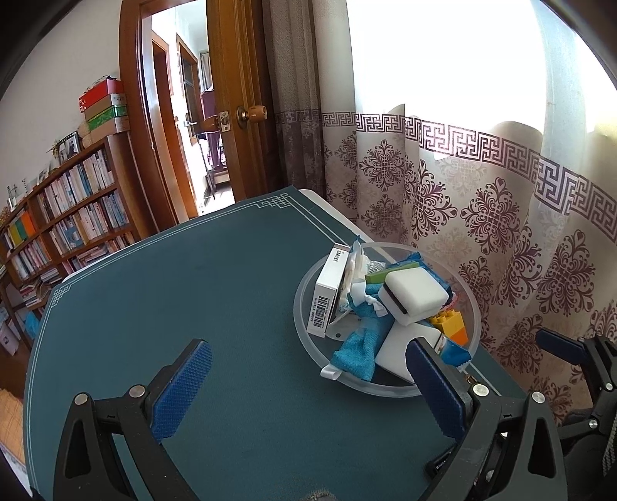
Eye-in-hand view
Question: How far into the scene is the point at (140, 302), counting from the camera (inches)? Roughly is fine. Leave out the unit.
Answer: 13

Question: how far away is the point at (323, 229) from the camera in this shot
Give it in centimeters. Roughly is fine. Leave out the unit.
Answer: 44

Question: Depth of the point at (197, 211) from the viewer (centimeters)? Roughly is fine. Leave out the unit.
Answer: 234

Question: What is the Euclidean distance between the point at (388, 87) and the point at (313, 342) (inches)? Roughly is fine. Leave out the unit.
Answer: 23

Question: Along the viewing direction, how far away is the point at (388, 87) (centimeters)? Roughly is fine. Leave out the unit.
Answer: 42

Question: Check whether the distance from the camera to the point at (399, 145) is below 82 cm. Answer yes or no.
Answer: Yes

